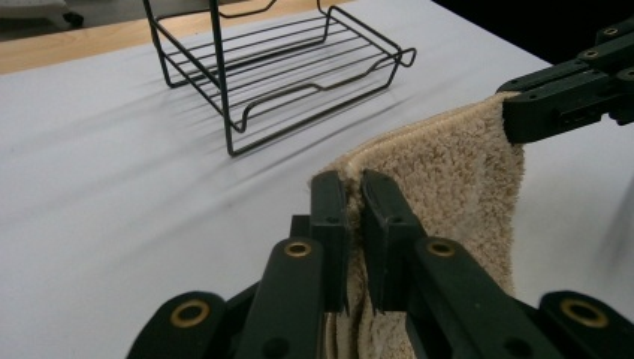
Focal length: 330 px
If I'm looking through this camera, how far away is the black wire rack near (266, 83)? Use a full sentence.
Judging by eye, the black wire rack near (266, 83) is 32.8 cm from the camera.
